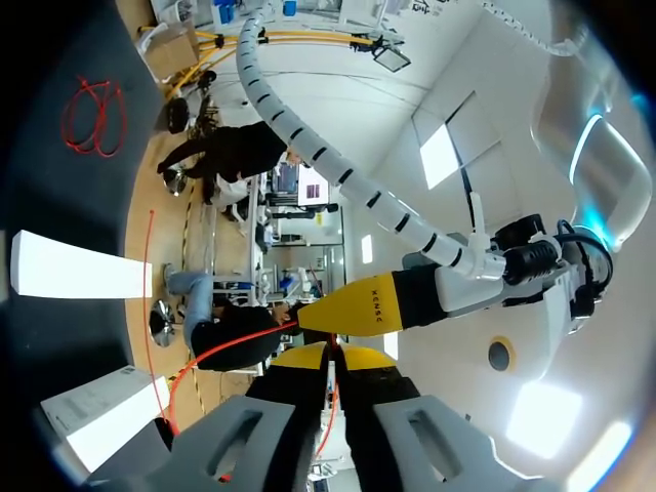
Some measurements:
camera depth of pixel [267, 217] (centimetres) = 191.3
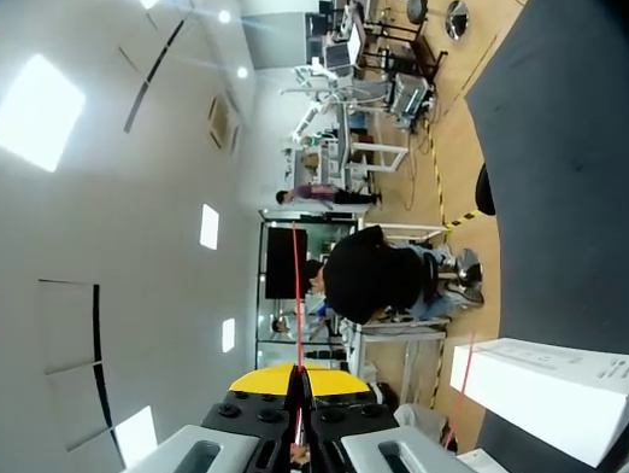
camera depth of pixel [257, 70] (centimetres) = 494.7
